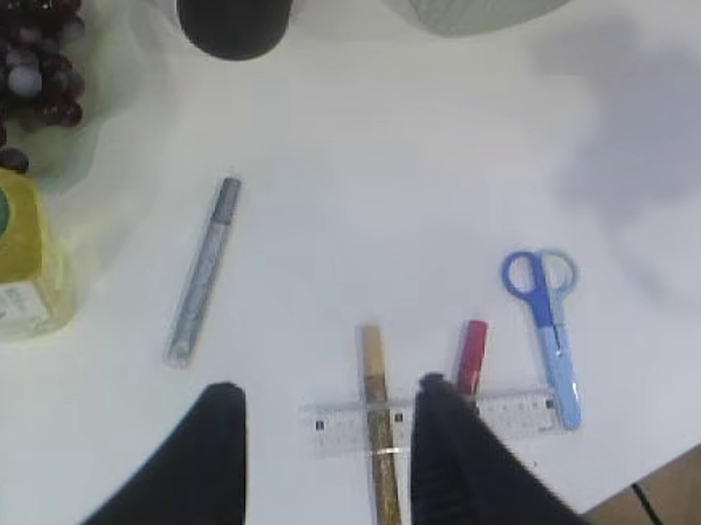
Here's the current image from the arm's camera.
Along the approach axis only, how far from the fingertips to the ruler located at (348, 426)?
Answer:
31.1cm
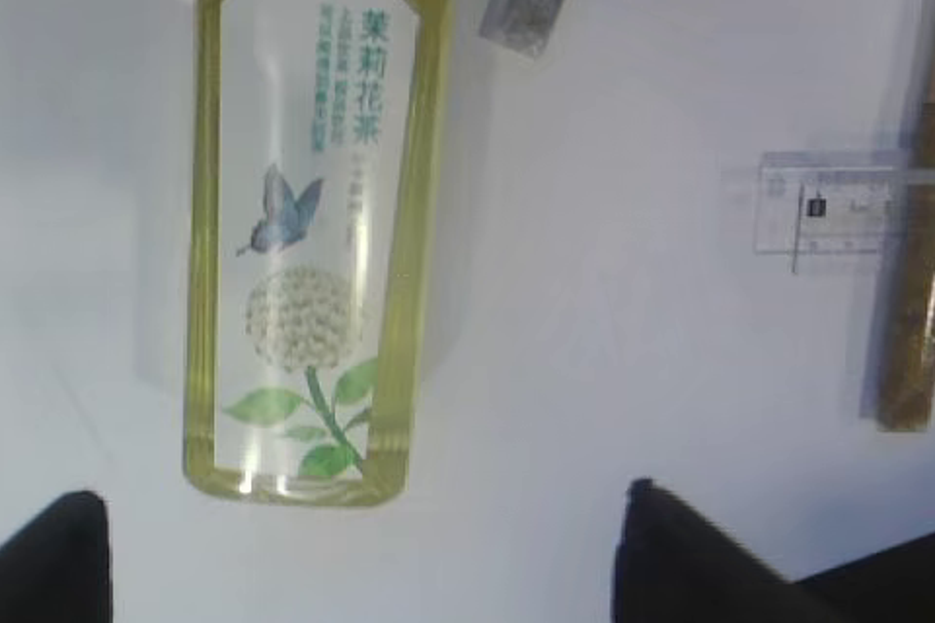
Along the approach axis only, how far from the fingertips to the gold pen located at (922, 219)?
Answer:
16.7cm
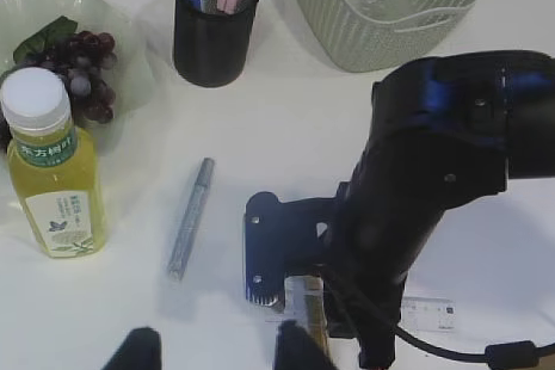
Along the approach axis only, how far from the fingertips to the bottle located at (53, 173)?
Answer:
28.7cm
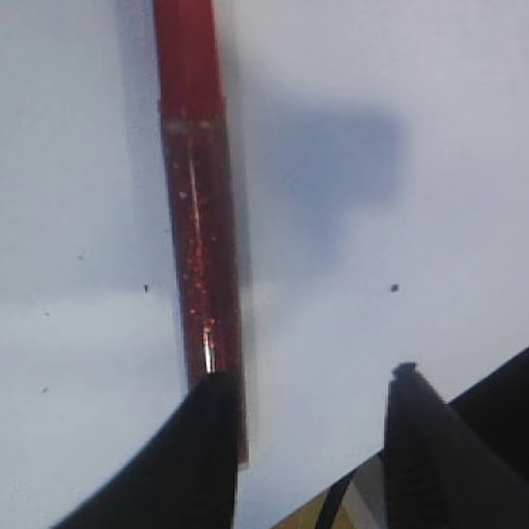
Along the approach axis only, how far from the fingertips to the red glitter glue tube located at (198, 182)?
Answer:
3.8cm
